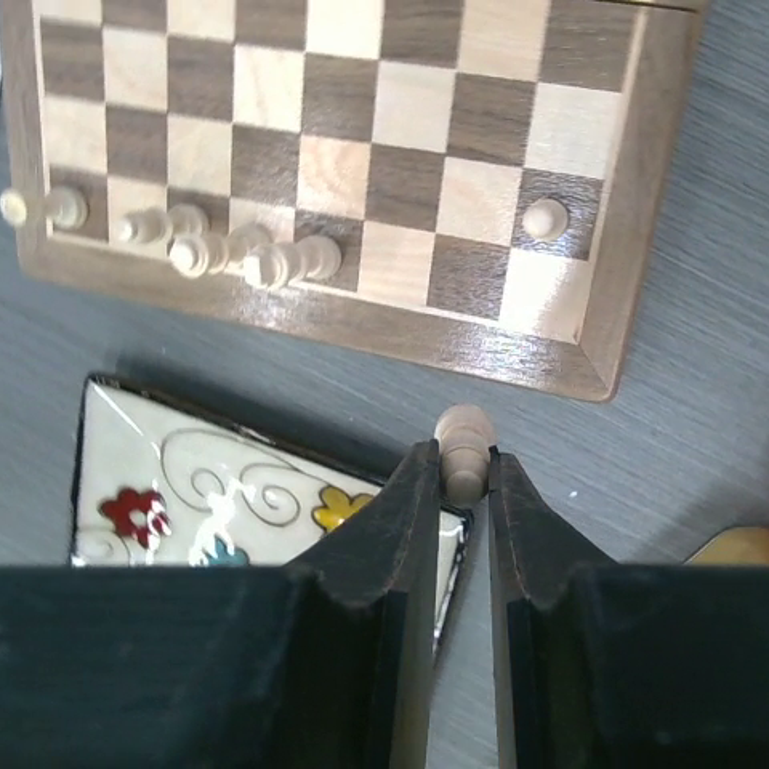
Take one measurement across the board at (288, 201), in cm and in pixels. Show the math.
True size ≈ 26.3 cm
Endpoints: (2, 201), (659, 201)
Size in the image = 659 - 2 = 657 px
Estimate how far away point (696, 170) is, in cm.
24.5
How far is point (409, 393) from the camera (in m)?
0.298
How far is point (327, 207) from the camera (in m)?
0.256
